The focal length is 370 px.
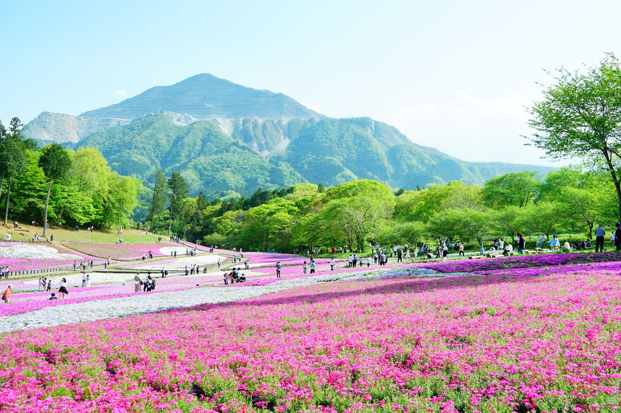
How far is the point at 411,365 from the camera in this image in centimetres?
773

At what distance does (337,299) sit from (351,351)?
8470 mm

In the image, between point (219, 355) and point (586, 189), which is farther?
point (586, 189)

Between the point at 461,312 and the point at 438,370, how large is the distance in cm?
537

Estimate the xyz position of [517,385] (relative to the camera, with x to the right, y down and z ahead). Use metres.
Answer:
(3.61, 3.12, 6.33)

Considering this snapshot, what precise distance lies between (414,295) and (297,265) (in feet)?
127

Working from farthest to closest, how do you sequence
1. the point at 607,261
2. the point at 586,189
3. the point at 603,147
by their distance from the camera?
the point at 586,189 > the point at 603,147 > the point at 607,261

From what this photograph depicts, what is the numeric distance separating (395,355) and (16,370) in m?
8.94

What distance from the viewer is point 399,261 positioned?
42.1m

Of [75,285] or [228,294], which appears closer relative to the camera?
[228,294]

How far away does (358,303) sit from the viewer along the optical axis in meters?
15.8

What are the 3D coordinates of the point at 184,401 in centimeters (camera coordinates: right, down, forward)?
(-236, 364, 688)

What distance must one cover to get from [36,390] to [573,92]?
125 ft

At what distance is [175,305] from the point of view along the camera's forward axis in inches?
829

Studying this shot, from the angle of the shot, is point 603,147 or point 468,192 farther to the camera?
point 468,192

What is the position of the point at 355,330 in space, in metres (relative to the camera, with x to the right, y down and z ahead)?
(1.39, 3.81, 11.26)

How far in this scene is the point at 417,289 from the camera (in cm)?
1872

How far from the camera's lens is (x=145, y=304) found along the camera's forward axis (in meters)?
22.6

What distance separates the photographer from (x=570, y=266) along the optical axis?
70.1 feet

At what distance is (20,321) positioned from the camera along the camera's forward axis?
18.3m

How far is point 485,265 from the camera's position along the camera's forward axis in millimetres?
26397

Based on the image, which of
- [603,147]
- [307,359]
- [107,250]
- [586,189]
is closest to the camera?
[307,359]

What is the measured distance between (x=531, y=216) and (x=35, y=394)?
5224 centimetres
